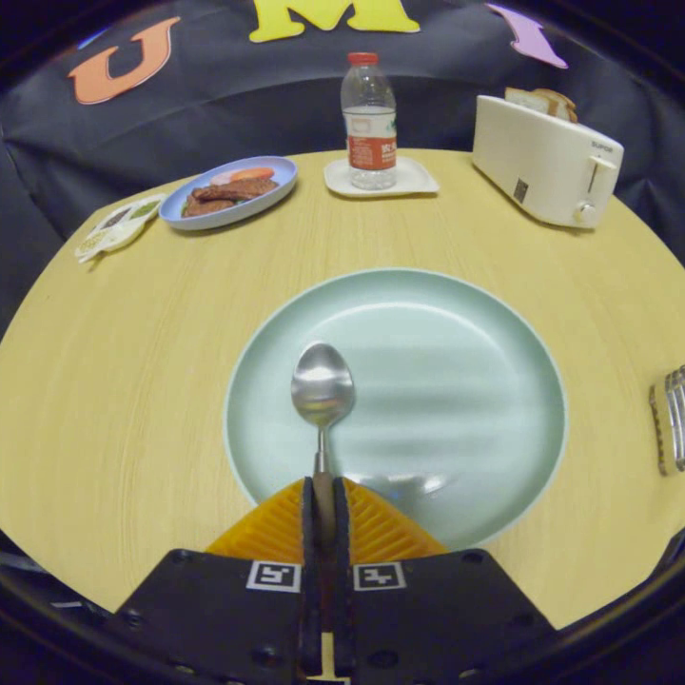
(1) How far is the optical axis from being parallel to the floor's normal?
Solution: about 32 degrees
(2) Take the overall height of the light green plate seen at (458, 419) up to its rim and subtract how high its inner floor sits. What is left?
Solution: about 2.2 cm
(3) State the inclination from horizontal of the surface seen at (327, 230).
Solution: about 0 degrees
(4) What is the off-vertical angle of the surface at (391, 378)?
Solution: about 88 degrees
